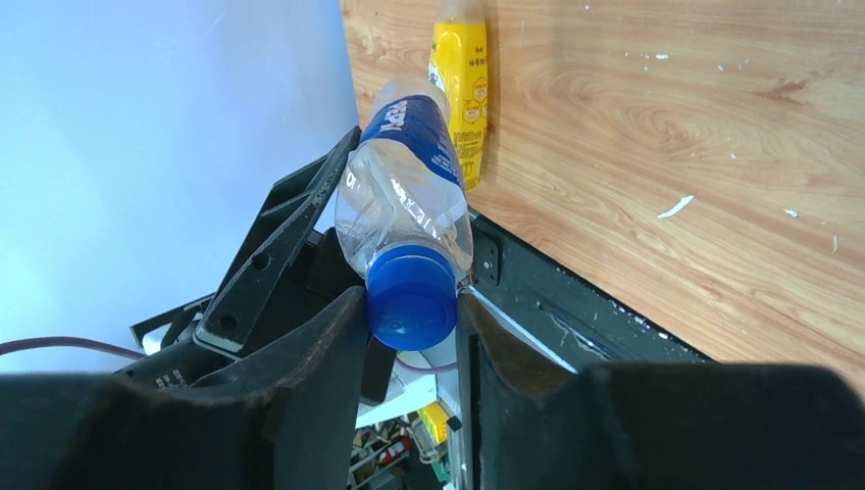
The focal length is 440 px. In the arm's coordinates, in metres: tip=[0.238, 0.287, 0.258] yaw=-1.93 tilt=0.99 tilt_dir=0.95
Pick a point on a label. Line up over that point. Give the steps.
Label: at (406, 123)
Where the gripper would land: (764, 128)
Gap right in the image ≈ -0.087 m
Gap up in the image ≈ 0.020 m
Image right, in the arm's axes = (cos(yaw), sin(yaw)) = (cos(-1.93), sin(-1.93)) = (-0.352, -0.936)
Image up, in the arm's axes = (-sin(yaw), cos(yaw)) = (0.936, -0.352)
Move = gap right × image right + gap up × image up = -0.087 × (-0.352, -0.936) + 0.020 × (0.936, -0.352) = (0.049, 0.074) m
Goal = tip + move = (0.238, 0.287) + (0.049, 0.074) = (0.287, 0.361) m
Length of the move = √(0.049² + 0.074²) = 0.089 m
Lined up already (within 0.02 m)? 0.089 ≥ 0.02, so no
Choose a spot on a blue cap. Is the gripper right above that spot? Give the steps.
Blue cap: at (409, 278)
Where the gripper would land: (764, 128)
Gap right in the image ≈ 0.002 m
Gap up in the image ≈ 0.011 m (measured parallel to the ground, though from here the point appears below the landing spot)
Image right, in the arm's axes = (cos(yaw), sin(yaw)) = (cos(-1.93), sin(-1.93)) = (-0.352, -0.936)
Image up, in the arm's axes = (-sin(yaw), cos(yaw)) = (0.936, -0.352)
Move = gap right × image right + gap up × image up = 0.002 × (-0.352, -0.936) + 0.011 × (0.936, -0.352) = (0.010, -0.006) m
Goal = tip + move = (0.238, 0.287) + (0.010, -0.006) = (0.248, 0.281) m
Length of the move = √(0.010² + (-0.006)²) = 0.012 m
Lined up (within 0.02 m)? 0.012 < 0.02, so yes
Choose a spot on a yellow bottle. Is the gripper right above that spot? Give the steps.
Yellow bottle: at (458, 56)
Where the gripper would land: (764, 128)
Gap right in the image ≈ -0.245 m
Gap up in the image ≈ -0.007 m (measured parallel to the ground, though from here the point appears above the landing spot)
Image right, in the arm's axes = (cos(yaw), sin(yaw)) = (cos(-1.93), sin(-1.93)) = (-0.352, -0.936)
Image up, in the arm's axes = (-sin(yaw), cos(yaw)) = (0.936, -0.352)
Move = gap right × image right + gap up × image up = -0.245 × (-0.352, -0.936) + (-0.007) × (0.936, -0.352) = (0.080, 0.232) m
Goal = tip + move = (0.238, 0.287) + (0.080, 0.232) = (0.318, 0.519) m
Length of the move = √(0.080² + 0.232²) = 0.245 m
Lined up (within 0.02 m)? 0.245 ≥ 0.02, so no
